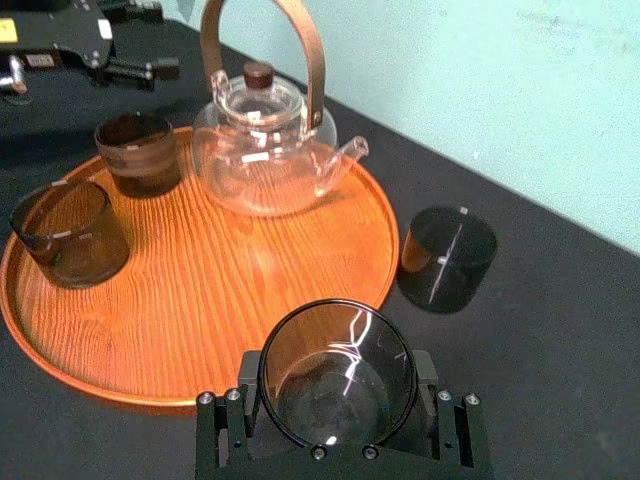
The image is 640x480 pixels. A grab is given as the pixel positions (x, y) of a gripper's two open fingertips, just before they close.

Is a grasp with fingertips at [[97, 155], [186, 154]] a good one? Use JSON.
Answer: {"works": true}

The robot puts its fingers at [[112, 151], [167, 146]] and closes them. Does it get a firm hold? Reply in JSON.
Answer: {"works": false, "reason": "too_narrow"}

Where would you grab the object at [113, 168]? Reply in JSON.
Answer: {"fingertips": [[92, 165], [185, 146]]}

